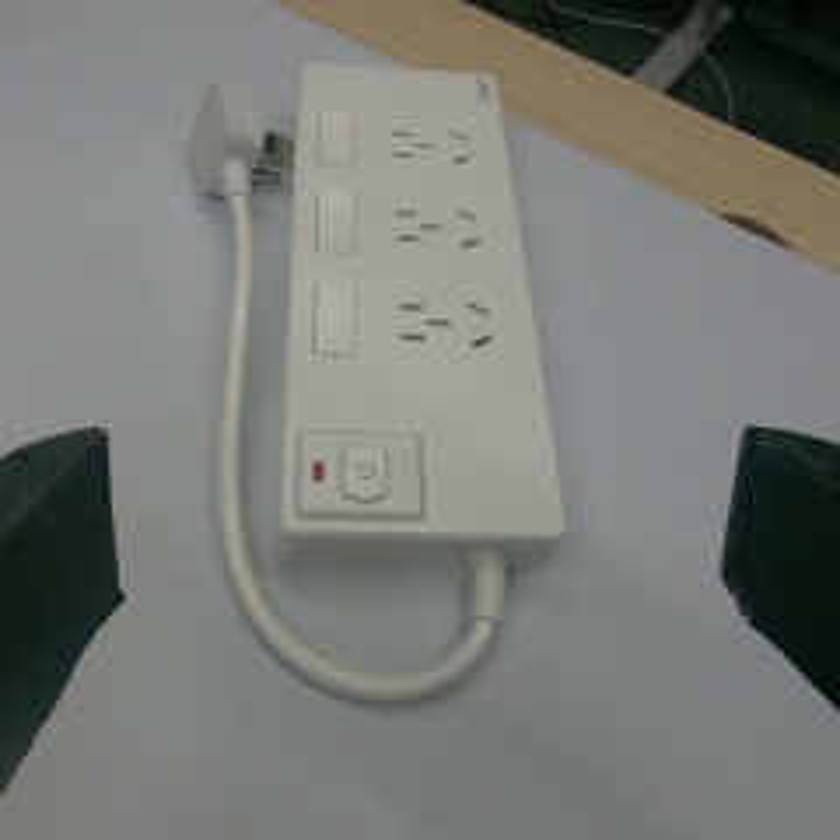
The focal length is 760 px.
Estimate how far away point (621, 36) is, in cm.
156.4
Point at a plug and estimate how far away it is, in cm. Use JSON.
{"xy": [229, 134], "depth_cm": 28.4}
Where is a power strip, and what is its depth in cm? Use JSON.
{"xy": [418, 453], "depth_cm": 23.2}
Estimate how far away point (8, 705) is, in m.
0.07
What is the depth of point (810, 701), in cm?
22.8
